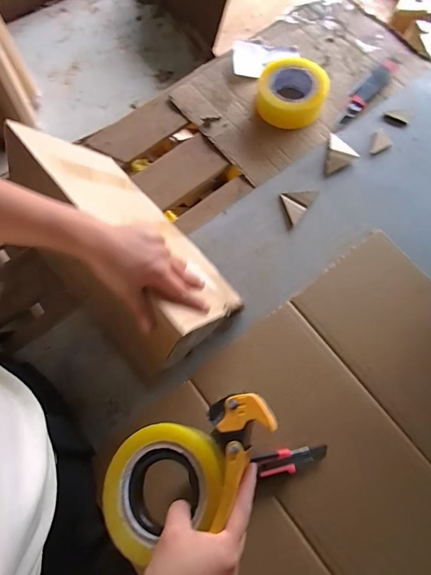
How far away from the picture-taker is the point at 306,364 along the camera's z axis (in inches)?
20.74

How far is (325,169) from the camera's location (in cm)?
61.4

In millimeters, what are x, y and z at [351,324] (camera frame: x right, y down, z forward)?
(212, 57, 545)

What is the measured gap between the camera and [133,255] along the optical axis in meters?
0.35

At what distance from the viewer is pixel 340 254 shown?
0.57 metres

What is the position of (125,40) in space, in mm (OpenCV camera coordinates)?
(-299, -817, 1161)

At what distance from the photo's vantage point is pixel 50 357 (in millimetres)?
542

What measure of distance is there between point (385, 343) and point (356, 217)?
218 millimetres

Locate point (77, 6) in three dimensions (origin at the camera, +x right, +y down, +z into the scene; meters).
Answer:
(-0.470, -0.956, 1.193)

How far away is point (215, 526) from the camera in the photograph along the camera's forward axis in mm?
304

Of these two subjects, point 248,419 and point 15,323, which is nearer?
point 248,419

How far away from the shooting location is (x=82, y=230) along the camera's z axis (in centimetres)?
33.3

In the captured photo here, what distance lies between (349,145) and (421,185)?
0.14 metres

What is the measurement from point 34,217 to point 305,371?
410 mm

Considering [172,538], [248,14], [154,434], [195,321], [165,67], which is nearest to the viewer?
[172,538]

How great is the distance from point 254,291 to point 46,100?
3.181 ft

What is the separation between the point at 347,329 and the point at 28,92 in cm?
104.1

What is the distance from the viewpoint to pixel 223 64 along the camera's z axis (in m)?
0.69

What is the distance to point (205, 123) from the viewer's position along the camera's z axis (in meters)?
0.66

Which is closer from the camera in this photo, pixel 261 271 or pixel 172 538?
pixel 172 538

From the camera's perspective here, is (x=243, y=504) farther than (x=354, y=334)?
No

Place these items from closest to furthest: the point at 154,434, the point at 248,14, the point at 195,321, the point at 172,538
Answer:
1. the point at 172,538
2. the point at 154,434
3. the point at 195,321
4. the point at 248,14

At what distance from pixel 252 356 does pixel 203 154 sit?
37.4 centimetres
